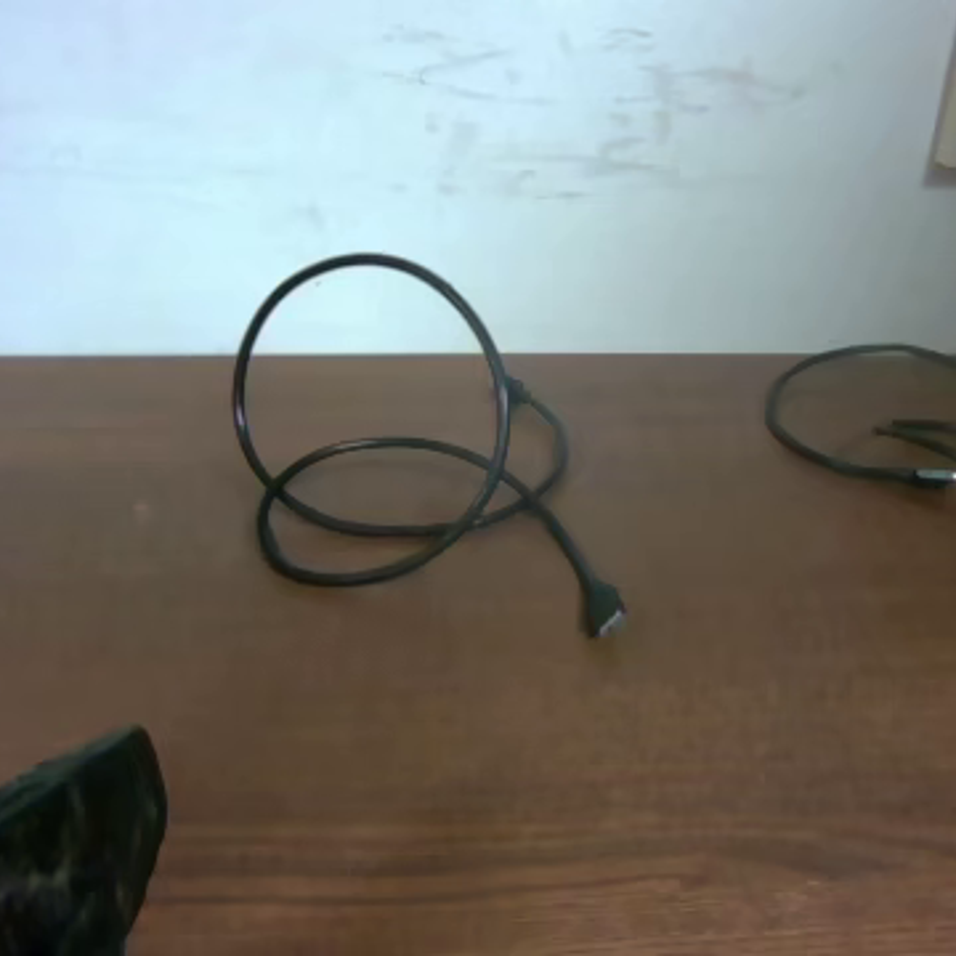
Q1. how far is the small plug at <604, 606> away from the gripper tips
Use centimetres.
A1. about 28.2 centimeters

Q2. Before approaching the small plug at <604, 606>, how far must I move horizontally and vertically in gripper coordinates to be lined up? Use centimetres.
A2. 0.6 centimeters right / 13.7 centimeters down

